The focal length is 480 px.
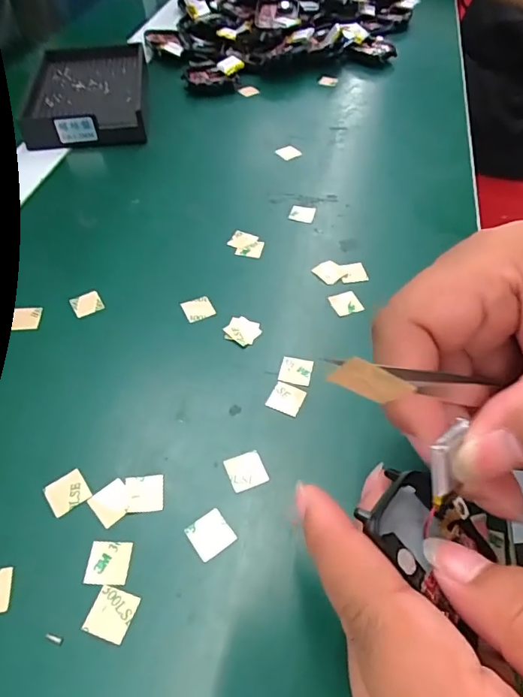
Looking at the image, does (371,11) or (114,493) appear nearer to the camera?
(114,493)

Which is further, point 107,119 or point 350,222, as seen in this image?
point 107,119

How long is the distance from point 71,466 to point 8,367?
2.76 inches

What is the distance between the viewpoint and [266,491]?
0.657ft

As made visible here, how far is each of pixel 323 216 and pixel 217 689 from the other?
10.23 inches

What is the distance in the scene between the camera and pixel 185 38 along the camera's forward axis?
1.498 feet

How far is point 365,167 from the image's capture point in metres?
0.35

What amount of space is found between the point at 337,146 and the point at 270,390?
231 millimetres

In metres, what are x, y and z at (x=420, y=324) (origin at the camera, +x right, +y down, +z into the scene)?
(0.047, -0.007, 0.144)

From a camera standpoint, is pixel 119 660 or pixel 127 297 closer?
pixel 119 660

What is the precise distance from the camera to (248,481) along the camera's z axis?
0.20m

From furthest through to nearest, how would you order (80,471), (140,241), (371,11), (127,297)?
(371,11) > (140,241) > (127,297) > (80,471)

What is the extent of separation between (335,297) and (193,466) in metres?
0.12

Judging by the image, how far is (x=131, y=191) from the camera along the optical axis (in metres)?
0.33

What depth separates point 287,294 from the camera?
0.28 metres

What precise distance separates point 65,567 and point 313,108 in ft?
1.28

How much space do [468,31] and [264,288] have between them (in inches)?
27.85

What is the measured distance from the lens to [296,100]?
1.380 feet

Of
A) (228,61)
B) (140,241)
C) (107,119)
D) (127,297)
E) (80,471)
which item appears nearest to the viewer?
(80,471)

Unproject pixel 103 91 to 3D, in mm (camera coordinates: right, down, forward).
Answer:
(-131, -213, 398)

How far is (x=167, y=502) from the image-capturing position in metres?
0.20

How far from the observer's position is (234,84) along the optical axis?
1.398ft

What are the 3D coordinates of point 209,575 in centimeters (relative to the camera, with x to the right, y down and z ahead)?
(-1.9, 8.5, 18.0)
